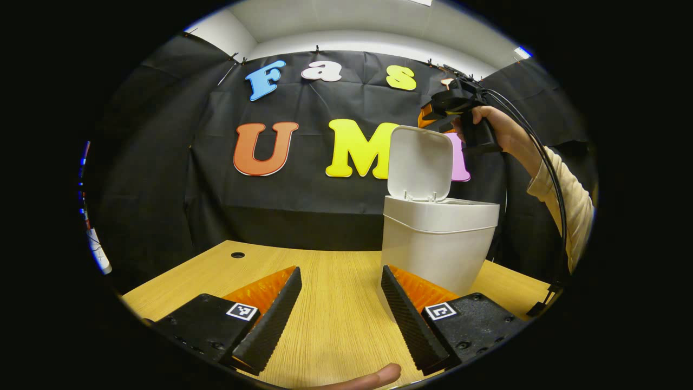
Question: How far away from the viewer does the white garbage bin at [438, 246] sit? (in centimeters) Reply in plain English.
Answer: In camera coordinates, the white garbage bin at [438, 246] has a depth of 19 cm.

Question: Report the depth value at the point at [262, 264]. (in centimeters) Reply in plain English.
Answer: Relative to the camera, the point at [262, 264] sits at a depth of 44 cm.

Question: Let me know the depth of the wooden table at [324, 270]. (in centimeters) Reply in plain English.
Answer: The distance between the lens and the wooden table at [324, 270] is 46 cm.

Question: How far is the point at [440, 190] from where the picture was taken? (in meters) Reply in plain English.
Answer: The point at [440, 190] has a depth from the camera of 0.39 m.

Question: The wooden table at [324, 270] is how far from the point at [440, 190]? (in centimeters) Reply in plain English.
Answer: Going straight from the point at [440, 190] to the wooden table at [324, 270] covers 40 cm.

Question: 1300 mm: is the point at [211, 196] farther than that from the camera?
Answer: nope

